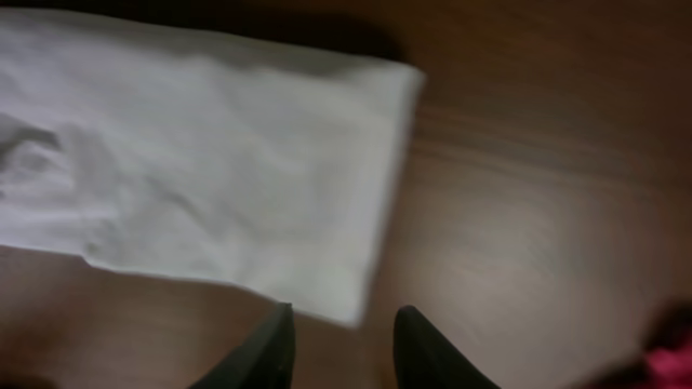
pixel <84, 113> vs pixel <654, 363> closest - Pixel <84, 113>.
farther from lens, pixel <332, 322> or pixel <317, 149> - Pixel <332, 322>.
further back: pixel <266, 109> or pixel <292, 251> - Pixel <292, 251>.
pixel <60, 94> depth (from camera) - 20.0cm.
